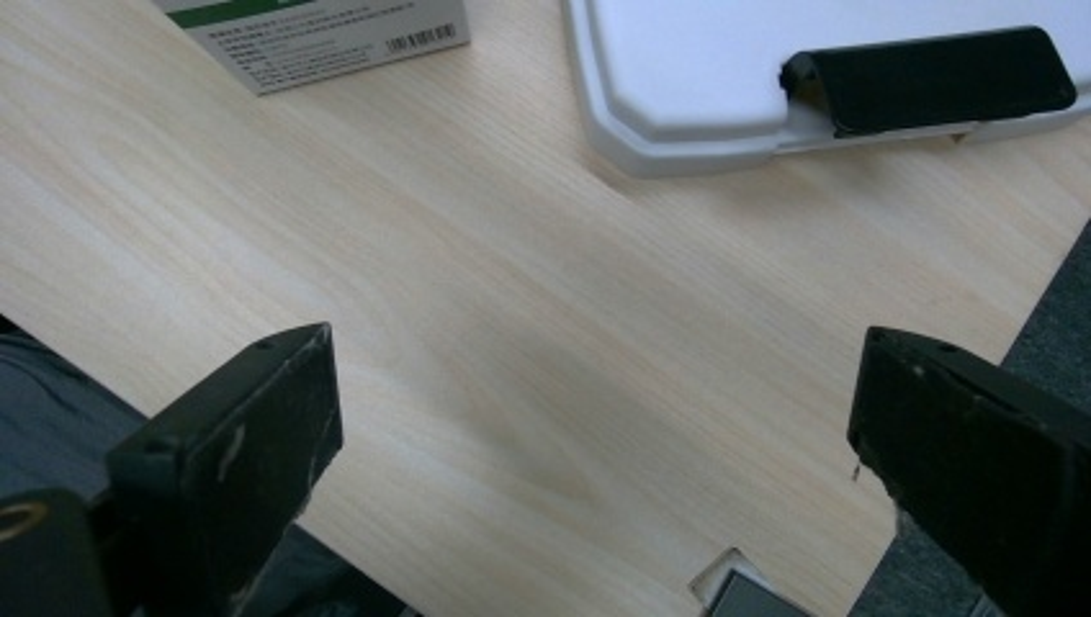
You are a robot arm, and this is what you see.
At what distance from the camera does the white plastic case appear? approximately 16.2 cm
